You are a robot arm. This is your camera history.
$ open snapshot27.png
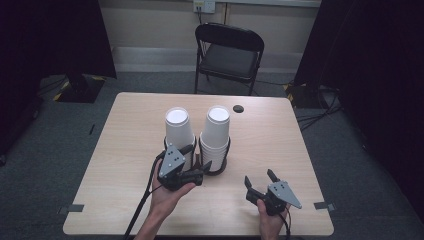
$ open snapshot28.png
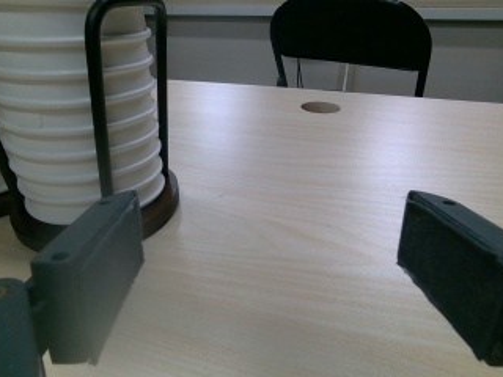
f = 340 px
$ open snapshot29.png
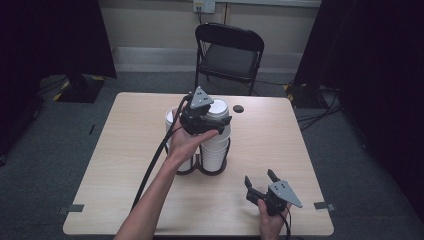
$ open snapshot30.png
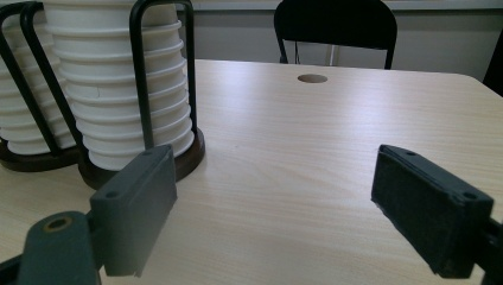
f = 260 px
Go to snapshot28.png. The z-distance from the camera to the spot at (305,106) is 44.2 cm.
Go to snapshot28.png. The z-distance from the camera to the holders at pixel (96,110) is 16.0 cm.
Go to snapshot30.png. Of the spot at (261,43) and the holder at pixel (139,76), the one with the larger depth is the spot at (261,43).
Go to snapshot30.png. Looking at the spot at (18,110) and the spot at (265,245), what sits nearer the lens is the spot at (265,245).
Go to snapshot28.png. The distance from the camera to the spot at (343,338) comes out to 15.1 cm.
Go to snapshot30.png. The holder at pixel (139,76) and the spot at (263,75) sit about 31.4 cm from each other.
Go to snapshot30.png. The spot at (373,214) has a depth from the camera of 17.3 cm.
